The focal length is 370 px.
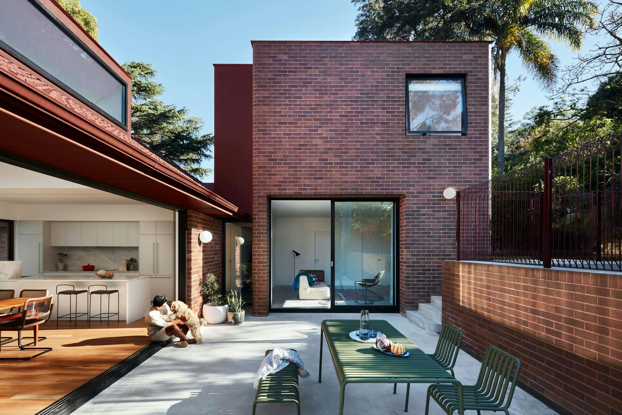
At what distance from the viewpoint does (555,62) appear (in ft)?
43.7

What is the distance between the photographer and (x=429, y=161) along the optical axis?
792 cm

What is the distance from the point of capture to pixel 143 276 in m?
9.02

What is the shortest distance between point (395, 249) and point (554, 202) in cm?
466

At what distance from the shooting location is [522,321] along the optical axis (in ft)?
13.2

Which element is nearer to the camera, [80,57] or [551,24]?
[80,57]

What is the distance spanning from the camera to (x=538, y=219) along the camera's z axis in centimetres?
460

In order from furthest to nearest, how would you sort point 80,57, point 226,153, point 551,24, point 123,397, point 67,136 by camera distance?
point 551,24 → point 226,153 → point 80,57 → point 123,397 → point 67,136

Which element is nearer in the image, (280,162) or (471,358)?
(471,358)

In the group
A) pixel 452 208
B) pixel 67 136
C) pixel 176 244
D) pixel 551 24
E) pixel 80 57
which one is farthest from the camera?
pixel 551 24

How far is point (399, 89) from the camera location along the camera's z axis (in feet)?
26.2

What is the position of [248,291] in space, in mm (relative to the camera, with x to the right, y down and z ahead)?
(-1923, 2585, 11320)

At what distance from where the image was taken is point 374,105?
313 inches

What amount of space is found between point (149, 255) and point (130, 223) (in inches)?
44.9

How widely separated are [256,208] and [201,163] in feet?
39.6

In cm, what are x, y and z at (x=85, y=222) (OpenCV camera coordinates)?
(-588, 38, 955)

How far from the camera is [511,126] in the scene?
22.2 meters

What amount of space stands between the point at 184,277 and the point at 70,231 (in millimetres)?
4931

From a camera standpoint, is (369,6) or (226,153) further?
(369,6)

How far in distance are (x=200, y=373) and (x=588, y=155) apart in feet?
15.5

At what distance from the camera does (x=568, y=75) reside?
7.68m

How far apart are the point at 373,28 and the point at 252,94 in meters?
13.4

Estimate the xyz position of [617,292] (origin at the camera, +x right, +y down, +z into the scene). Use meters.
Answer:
(2.31, 0.64, 2.76)
